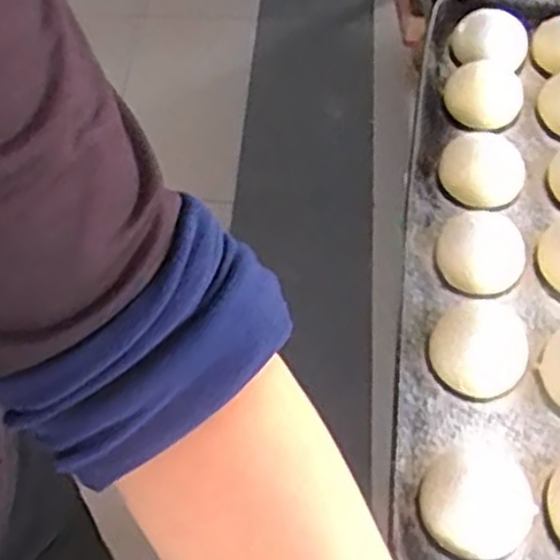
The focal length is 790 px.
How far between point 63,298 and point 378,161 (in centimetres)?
153.9

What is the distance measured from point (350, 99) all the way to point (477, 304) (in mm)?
1322

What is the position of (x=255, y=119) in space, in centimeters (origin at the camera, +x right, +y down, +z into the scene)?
(-6.5, -44.0, 212.7)

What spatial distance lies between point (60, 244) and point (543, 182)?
0.551 m

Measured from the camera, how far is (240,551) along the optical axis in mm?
314

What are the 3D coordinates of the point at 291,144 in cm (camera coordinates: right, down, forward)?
(3.1, -35.2, 201.8)

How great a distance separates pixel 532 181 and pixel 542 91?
5.14 inches

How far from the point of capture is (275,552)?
307 millimetres

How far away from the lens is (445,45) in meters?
0.814

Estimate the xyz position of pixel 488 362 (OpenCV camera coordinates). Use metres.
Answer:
(0.157, 0.062, 0.592)

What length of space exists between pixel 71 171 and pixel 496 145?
53.5 centimetres

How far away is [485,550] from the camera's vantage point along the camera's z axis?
1.713 ft

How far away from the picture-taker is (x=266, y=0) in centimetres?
214.5

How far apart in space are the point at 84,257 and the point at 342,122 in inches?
65.91

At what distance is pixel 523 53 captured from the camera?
774 mm

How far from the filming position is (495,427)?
59.5 centimetres

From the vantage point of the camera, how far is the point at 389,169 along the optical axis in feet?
5.707

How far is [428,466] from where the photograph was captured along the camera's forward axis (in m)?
0.575
